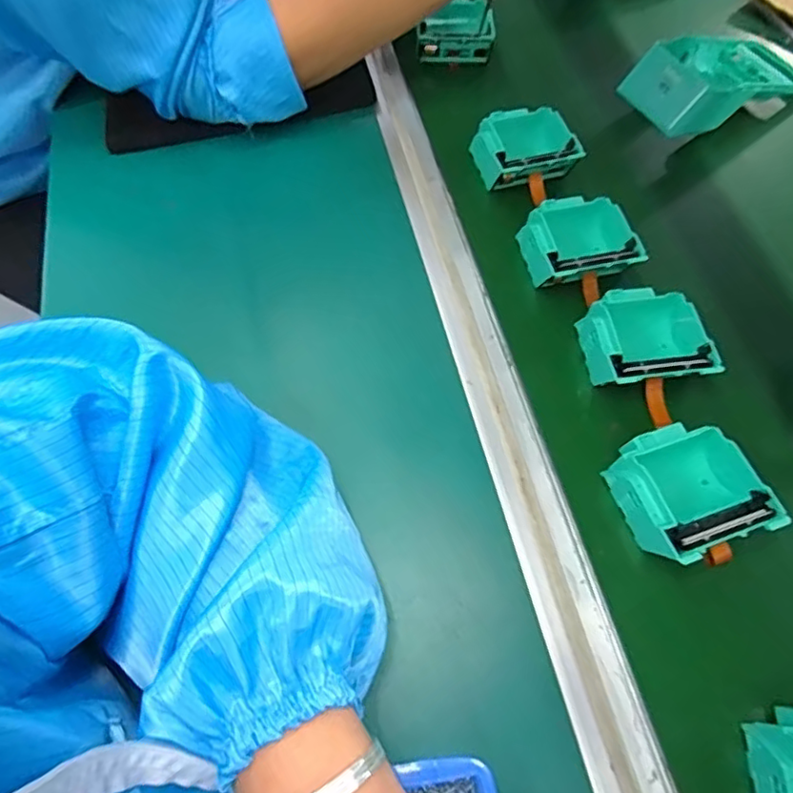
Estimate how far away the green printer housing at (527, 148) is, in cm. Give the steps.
Opposite edges: (471, 156), (575, 135)
Real size: about 9.3 cm
Apparent size = sqrt((575 - 471)^2 + (156 - 135)^2) = 106 px
Focal length: about 590 px
Depth = focal length * real size / apparent size = 590 * 9.3 / 106 = 51.8 cm
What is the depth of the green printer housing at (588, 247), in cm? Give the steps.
Opposite edges: (522, 259), (638, 235)
Real size: about 9.3 cm
Apparent size = sqrt((638 - 522)^2 + (259 - 235)^2) = 118 px
Depth = focal length * real size / apparent size = 590 * 9.3 / 118 = 46.5 cm
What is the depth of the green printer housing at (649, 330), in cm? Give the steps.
Opposite edges: (578, 342), (713, 342)
Real size: about 9.6 cm
Apparent size = 713 - 578 = 135 px
Depth = focal length * real size / apparent size = 590 * 9.6 / 135 = 42.0 cm
